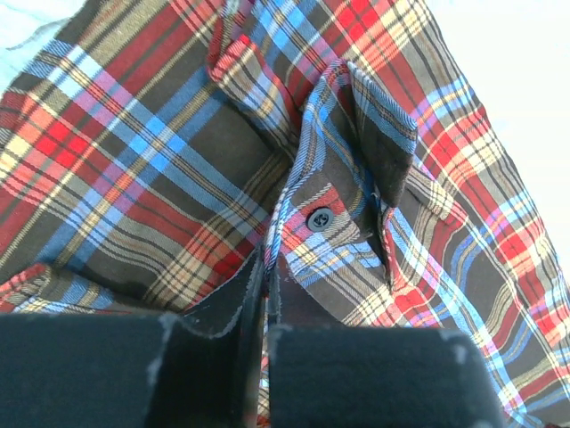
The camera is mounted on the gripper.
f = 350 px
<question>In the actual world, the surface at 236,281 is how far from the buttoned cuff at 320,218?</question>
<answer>approximately 8.0 cm</answer>
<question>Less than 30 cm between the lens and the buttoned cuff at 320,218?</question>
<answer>yes</answer>
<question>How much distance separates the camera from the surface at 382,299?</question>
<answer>approximately 21.3 cm</answer>
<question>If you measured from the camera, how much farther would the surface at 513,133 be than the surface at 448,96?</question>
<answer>approximately 5.7 cm</answer>
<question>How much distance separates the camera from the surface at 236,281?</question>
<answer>approximately 10.5 cm</answer>
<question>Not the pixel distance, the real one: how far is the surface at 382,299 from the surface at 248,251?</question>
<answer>approximately 8.7 cm</answer>
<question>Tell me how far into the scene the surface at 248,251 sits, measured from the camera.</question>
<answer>approximately 21.1 cm</answer>
